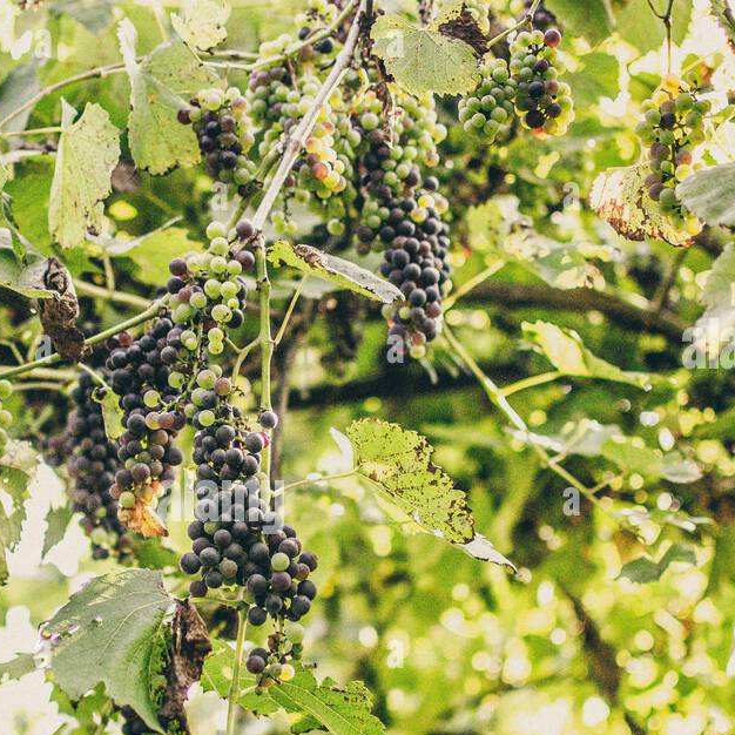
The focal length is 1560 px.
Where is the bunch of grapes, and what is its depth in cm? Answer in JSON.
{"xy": [175, 371], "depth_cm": 76.3}
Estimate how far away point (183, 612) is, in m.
0.768
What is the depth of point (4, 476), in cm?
90.7
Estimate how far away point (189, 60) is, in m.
0.900
